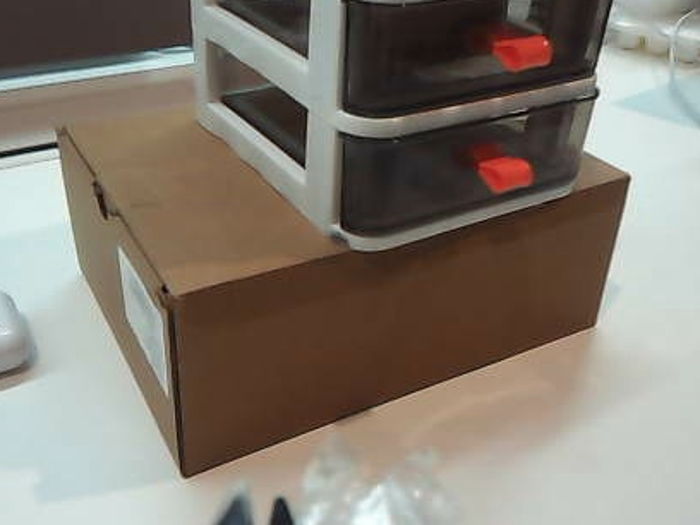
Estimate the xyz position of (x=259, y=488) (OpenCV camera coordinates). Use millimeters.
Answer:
(-37, 92, 323)

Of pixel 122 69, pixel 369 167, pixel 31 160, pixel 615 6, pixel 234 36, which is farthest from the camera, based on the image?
pixel 615 6

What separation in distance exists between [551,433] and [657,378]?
74mm

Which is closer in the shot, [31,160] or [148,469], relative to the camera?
[148,469]

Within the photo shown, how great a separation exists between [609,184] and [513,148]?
76 mm

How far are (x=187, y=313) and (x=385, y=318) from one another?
9.2 centimetres

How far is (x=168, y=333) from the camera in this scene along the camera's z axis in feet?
0.950

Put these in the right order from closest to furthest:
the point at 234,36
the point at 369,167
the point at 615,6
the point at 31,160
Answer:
the point at 369,167
the point at 234,36
the point at 31,160
the point at 615,6

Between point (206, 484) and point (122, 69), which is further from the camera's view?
point (122, 69)

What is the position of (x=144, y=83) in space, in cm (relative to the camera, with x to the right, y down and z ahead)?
(-19.0, -16.6, 71.0)

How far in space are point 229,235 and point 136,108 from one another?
388mm

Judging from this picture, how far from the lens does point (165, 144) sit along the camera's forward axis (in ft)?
1.247

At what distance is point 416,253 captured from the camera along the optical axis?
33.0 centimetres

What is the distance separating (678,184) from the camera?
0.584 metres

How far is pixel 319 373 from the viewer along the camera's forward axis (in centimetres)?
33.7

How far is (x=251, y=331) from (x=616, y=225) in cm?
19.8

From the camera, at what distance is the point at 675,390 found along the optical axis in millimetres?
387

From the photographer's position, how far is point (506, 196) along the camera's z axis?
0.334 m

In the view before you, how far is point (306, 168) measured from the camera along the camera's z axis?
0.316 metres

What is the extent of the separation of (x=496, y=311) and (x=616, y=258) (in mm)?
149

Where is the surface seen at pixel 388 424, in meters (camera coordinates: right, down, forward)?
(0.017, 0.073, 0.357)

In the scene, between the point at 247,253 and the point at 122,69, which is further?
the point at 122,69

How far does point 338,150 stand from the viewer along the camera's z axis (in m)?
0.294
